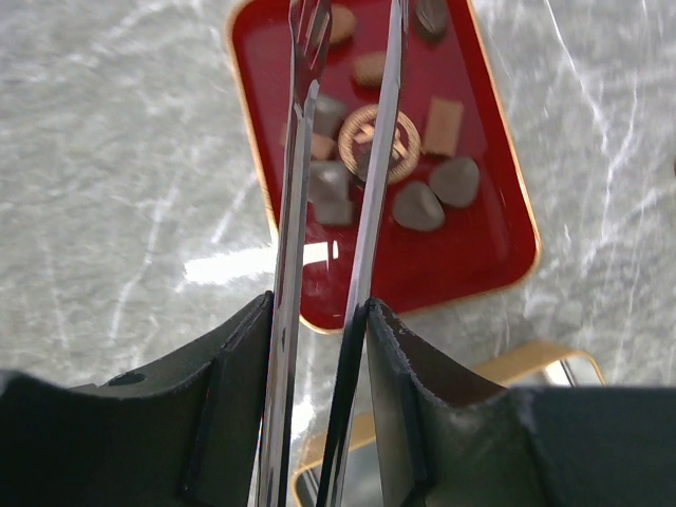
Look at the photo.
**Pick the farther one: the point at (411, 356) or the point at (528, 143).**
The point at (528, 143)

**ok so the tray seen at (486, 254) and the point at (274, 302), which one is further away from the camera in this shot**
The tray seen at (486, 254)

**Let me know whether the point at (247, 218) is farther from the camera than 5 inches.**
Yep

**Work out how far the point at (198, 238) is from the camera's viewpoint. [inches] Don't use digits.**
Twelve inches

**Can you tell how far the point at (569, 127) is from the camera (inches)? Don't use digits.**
Eleven inches

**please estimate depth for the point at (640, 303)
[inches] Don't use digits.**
Eleven inches

